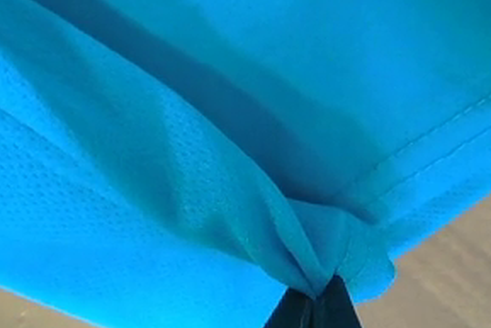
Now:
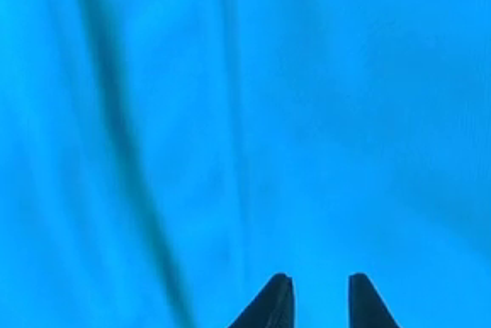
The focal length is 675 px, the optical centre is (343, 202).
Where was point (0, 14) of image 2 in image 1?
out of view
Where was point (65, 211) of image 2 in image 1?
out of view
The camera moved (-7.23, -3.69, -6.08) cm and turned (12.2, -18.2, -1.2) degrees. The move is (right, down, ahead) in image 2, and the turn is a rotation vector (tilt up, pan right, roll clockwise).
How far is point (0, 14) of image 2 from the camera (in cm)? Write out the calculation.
In image 1: out of view, so can't triangulate
Estimated depth: about 16.5 cm
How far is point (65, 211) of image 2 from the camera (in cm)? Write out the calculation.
In image 1: out of view, so can't triangulate
Estimated depth: about 19.7 cm
